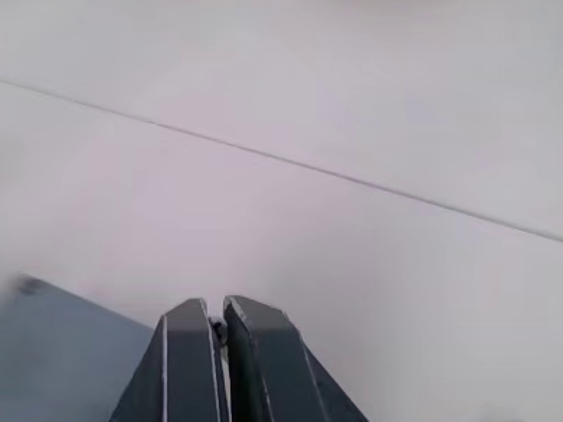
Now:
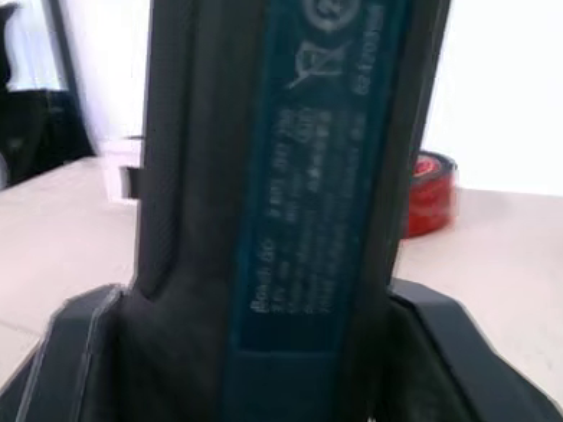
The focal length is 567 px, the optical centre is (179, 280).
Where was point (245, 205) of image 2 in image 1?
moved
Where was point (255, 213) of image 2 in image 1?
moved
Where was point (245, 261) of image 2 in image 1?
moved
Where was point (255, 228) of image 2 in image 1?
moved
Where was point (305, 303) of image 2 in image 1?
moved
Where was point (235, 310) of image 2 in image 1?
moved
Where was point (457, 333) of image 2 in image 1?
on the gripper
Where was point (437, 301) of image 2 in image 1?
on the gripper
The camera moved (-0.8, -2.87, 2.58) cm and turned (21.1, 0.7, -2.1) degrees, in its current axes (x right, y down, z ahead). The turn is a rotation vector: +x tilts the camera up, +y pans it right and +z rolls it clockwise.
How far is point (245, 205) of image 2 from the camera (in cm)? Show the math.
In image 1: it moved, so can't triangulate
Depth ≈ 6.0 cm
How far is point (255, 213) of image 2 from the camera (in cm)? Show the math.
In image 1: it moved, so can't triangulate
Depth ≈ 6.1 cm
